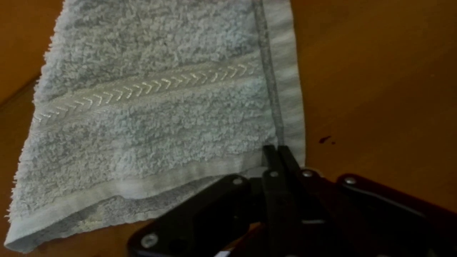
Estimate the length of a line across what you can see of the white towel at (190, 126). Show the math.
Real size: about 17.0 cm
Endpoints: (30, 126), (304, 126)
Apparent size = 304 - 30 = 274 px
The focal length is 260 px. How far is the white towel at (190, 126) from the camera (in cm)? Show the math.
Distance = focal length * real size / apparent size = 260 * 17.0 / 274 = 16.1 cm
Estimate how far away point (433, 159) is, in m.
0.18
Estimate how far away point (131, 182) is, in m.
0.17
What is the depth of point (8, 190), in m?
0.19
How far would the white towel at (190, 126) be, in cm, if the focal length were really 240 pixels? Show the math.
Distance = focal length * real size / apparent size = 240 * 17.0 / 274 = 14.9 cm
